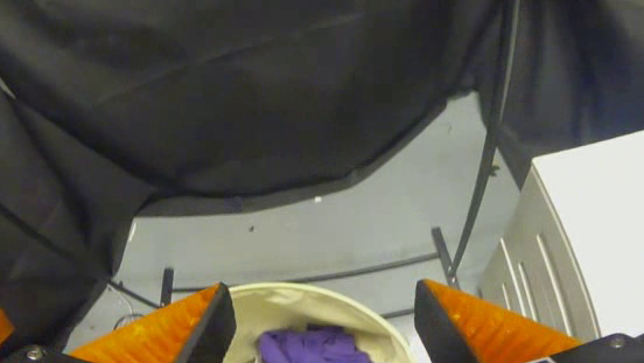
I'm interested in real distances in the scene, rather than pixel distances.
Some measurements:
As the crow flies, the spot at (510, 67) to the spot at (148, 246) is 48 inches.
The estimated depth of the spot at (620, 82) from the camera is 24 inches.
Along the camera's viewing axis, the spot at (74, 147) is 39 inches out.
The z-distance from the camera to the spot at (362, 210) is 42 inches.
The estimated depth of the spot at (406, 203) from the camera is 41 inches.
